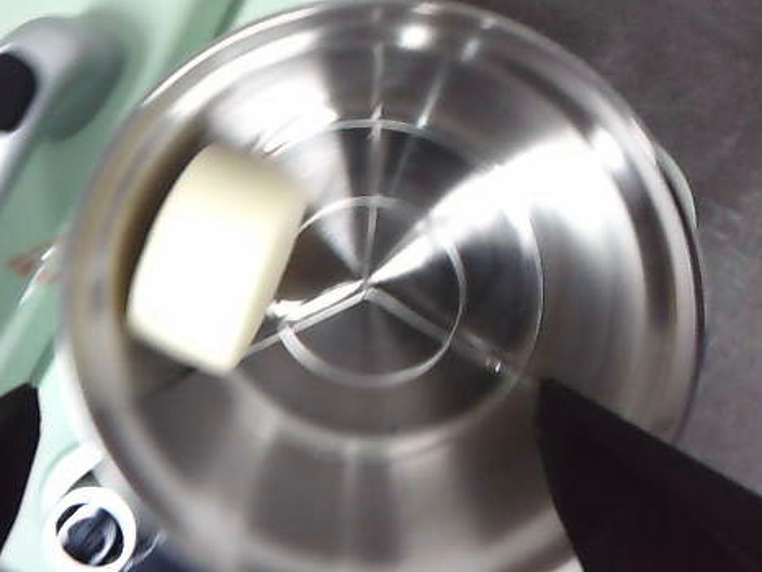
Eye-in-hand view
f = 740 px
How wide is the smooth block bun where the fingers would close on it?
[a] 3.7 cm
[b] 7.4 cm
[a] 3.7 cm

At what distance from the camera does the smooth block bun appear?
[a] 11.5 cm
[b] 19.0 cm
[b] 19.0 cm

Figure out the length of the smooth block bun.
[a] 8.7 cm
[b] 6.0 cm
[b] 6.0 cm

